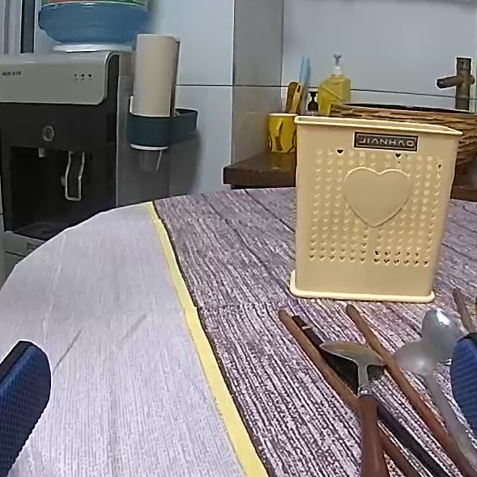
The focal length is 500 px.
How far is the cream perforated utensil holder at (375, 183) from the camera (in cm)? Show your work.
True size ≈ 12.9 cm
Edges: (297, 206), (445, 213)
Apparent size = √((445 - 297)² + (213 - 206)²) = 148 px
Distance from the camera = focal length × true size / apparent size = 500 × 12.9 / 148 = 43.6 cm
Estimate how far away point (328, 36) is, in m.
1.427
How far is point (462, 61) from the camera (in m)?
1.236
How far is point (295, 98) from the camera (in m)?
1.430
